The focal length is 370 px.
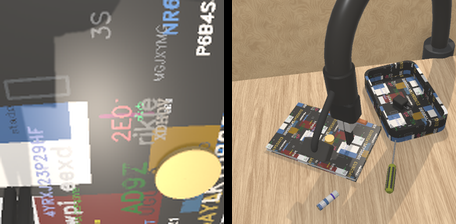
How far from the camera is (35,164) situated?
112 mm

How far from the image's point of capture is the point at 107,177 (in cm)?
11.8

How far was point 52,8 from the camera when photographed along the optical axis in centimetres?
8.4

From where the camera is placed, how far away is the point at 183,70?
97 mm

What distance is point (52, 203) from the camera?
4.87 inches

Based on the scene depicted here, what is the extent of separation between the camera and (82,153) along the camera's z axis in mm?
111

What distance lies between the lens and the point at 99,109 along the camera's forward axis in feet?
0.34

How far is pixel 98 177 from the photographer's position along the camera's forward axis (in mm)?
118
